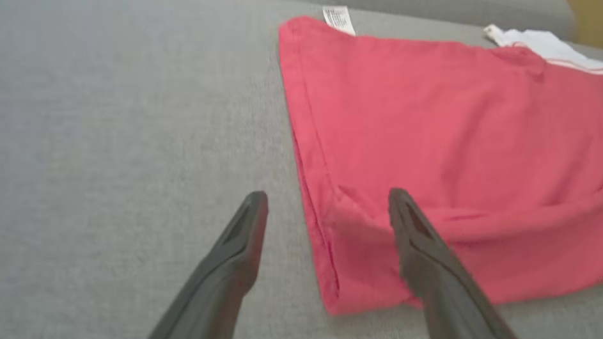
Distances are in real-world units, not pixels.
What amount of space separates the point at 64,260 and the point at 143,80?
0.134 m

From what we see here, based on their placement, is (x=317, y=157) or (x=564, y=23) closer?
(x=317, y=157)

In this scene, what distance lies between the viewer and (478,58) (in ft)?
0.990

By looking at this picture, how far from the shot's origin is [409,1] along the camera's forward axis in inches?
20.71

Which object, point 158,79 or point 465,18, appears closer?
point 158,79

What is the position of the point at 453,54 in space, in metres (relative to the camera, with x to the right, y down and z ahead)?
(0.152, -0.115, 0.299)

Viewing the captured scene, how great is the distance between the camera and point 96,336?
0.141 m

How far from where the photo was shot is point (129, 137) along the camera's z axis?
0.664ft

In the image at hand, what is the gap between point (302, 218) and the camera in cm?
18.2

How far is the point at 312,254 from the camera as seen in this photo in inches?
6.72

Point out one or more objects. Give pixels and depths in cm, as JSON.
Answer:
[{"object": "white label", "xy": [338, 20], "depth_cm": 30.5}]

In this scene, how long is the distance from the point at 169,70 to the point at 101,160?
0.089 metres

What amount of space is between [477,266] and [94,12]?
1.190 ft

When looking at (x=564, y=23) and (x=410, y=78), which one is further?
(x=564, y=23)

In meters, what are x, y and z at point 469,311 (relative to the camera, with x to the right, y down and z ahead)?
(0.034, 0.029, 0.060)

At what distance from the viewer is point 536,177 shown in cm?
21.9

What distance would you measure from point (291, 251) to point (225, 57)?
0.568 ft

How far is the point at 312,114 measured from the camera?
0.223m
